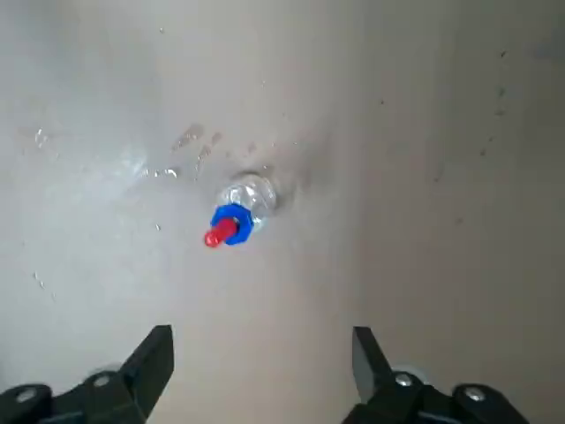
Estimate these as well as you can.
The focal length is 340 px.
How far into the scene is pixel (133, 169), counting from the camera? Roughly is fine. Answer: 39 cm
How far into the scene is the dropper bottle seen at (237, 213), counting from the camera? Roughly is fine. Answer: 29 cm
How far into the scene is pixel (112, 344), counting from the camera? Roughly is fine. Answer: 46 cm
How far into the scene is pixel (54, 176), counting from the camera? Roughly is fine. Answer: 40 cm
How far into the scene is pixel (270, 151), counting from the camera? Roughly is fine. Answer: 37 cm
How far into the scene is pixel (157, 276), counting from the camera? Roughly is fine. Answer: 43 cm
